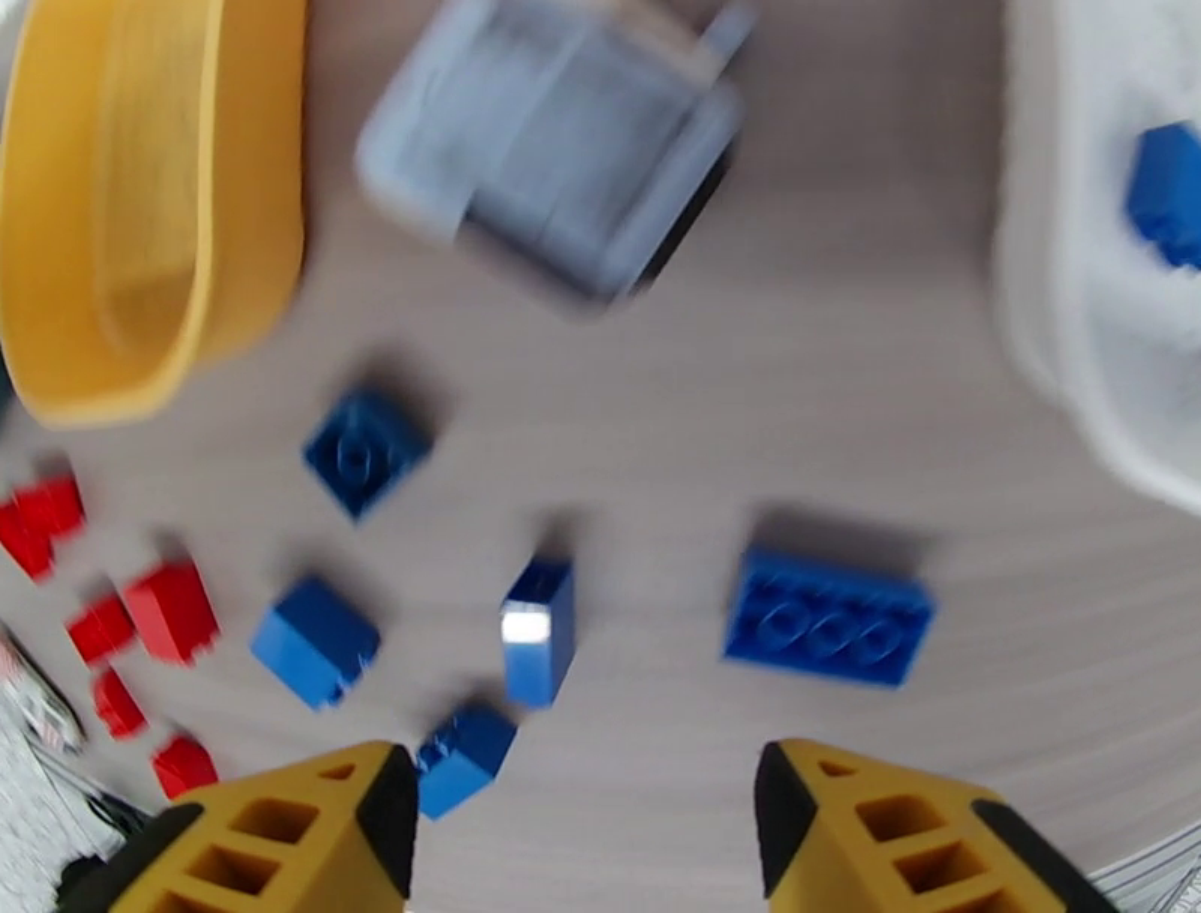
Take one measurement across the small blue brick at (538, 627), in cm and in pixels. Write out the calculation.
Physical span ~ 4.9 cm
Opposite edges: (538, 560), (538, 708)
Span in pixels = 708 - 560 = 148 px
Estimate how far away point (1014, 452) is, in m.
0.171
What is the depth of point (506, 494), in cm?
20.9
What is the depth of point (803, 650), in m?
0.185
